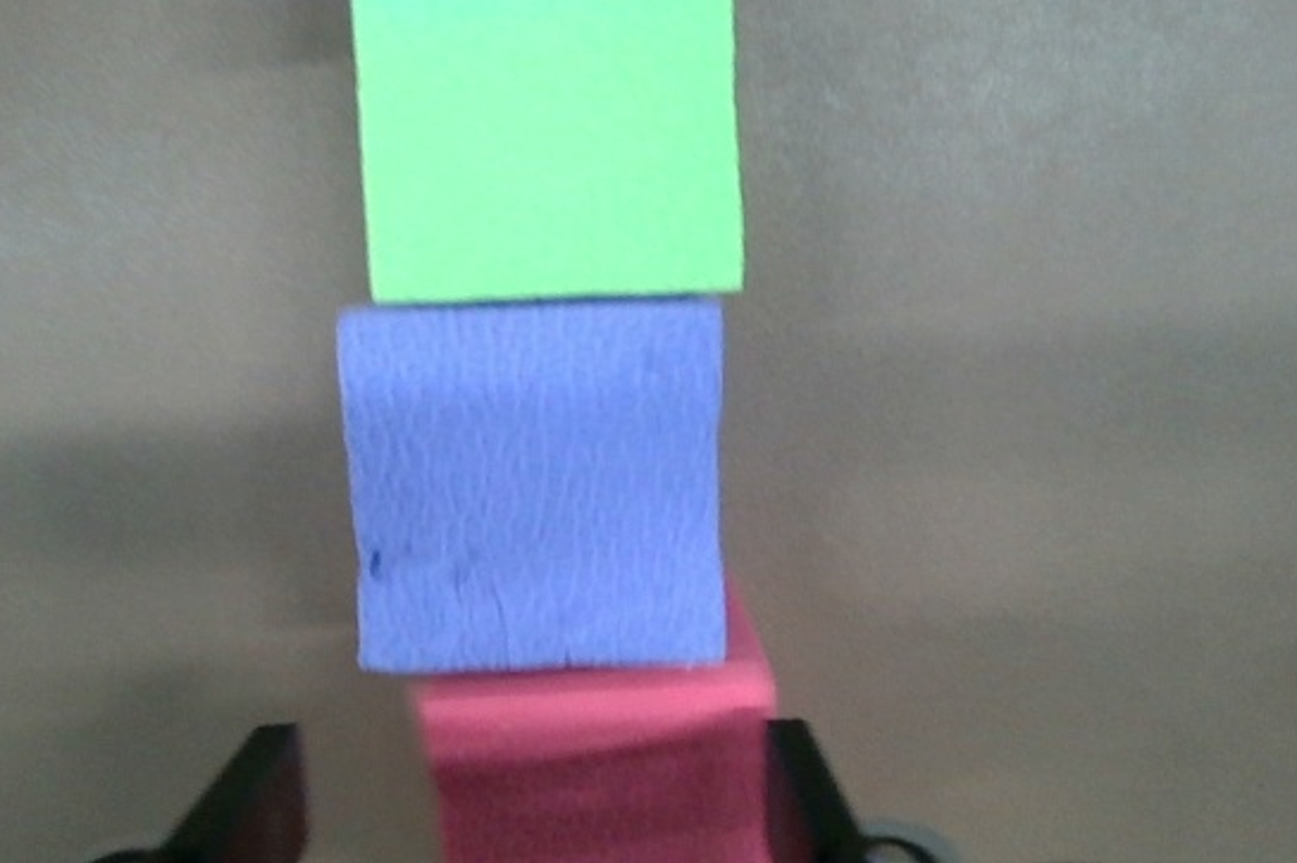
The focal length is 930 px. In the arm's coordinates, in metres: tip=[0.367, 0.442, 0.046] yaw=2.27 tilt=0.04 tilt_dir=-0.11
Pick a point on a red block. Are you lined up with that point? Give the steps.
Red block: pixel (594, 811)
Where the gripper would land: (536, 744)
Error right in the picture ≈ 0.010 m
Error up in the picture ≈ -0.005 m
Picture right, in the arm's axes = (cos(yaw), sin(yaw)) = (cos(2.27), sin(2.27)) = (-0.644, 0.765)
Picture up, in the arm's axes = (-sin(yaw), cos(yaw)) = (-0.765, -0.644)
Move = error right · picture right + error up · picture up = 0.010 · (-0.644, 0.765) + (-0.005) · (-0.765, -0.644) = (-0.003, 0.011) m
Goal = tip + move = (0.367, 0.442) + (-0.003, 0.011) = (0.364, 0.453) m
Distance to move = √((-0.003)² + 0.011²) = 0.011 m
Lined up (within 0.02 m)? 0.011 < 0.02, so yes
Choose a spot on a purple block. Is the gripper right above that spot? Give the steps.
Purple block: pixel (535, 482)
Where the gripper would land: (536, 744)
Error right in the picture ≈ 0.003 m
Error up in the picture ≈ 0.051 m
Picture right, in the arm's axes = (cos(yaw), sin(yaw)) = (cos(2.27), sin(2.27)) = (-0.644, 0.765)
Picture up, in the arm's axes = (-sin(yaw), cos(yaw)) = (-0.765, -0.644)
Move = error right · picture right + error up · picture up = 0.003 · (-0.644, 0.765) + 0.051 · (-0.765, -0.644) = (-0.041, -0.031) m
Goal = tip + move = (0.367, 0.442) + (-0.041, -0.031) = (0.326, 0.411) m
Distance to move = √((-0.041)² + (-0.031)²) = 0.051 m
Lined up (within 0.02 m)? 0.051 ≥ 0.02, so no
